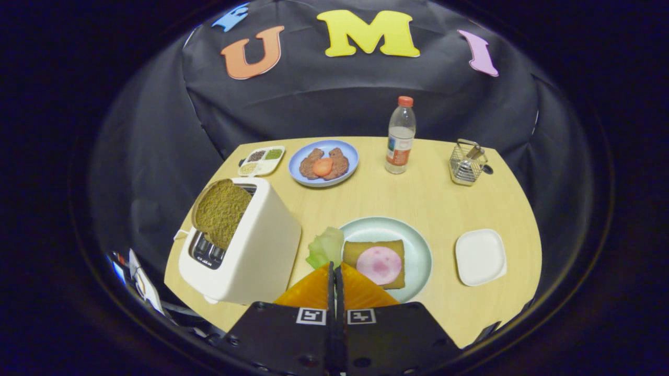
I'm checking: point <264, 161> further than 1000 mm from the camera? Return JSON.
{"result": false}
Is it the case that the small divided dish is closer to the camera than point <354, 204>? Return JSON.
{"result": false}
Does this frame include the toaster? Return JSON.
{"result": true}
Checking: how far is the tomato slice at <322, 166> from point <200, 168>? Report lengths in mm. Return JSON.
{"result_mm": 695}
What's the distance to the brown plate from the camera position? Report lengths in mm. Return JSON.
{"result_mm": null}
